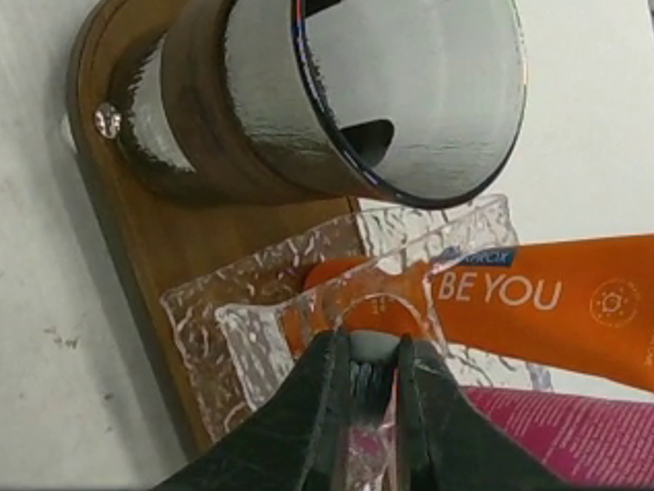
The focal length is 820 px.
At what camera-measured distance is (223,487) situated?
0.08 metres

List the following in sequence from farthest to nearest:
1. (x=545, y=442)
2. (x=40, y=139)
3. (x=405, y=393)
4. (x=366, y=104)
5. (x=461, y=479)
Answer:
(x=40, y=139) > (x=366, y=104) > (x=545, y=442) > (x=405, y=393) > (x=461, y=479)

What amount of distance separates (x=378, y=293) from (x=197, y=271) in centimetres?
8.3

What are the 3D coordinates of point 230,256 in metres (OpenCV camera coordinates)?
(-0.034, 0.004, 0.294)

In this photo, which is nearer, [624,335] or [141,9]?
[624,335]

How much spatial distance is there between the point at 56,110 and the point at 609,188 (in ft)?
1.11

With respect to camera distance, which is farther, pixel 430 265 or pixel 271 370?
pixel 430 265

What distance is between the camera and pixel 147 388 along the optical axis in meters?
0.30

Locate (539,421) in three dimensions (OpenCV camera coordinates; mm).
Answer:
(64, 53, 239)

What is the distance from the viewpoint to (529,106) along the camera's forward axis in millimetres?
443

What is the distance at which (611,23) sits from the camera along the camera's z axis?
499mm

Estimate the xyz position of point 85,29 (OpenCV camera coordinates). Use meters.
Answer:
(-0.077, -0.069, 0.266)

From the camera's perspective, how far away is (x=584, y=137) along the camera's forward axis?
477 millimetres

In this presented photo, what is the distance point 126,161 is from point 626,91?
1.172 ft

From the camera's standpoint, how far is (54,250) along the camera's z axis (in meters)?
0.28

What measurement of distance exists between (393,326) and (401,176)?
0.04 m

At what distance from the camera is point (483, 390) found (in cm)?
26.4

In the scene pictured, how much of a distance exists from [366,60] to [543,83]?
0.747 ft

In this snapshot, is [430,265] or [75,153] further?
[75,153]

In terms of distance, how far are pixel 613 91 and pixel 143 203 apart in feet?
1.11

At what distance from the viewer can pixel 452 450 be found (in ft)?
0.29

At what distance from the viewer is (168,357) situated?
279mm

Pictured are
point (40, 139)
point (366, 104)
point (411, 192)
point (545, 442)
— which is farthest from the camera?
point (40, 139)
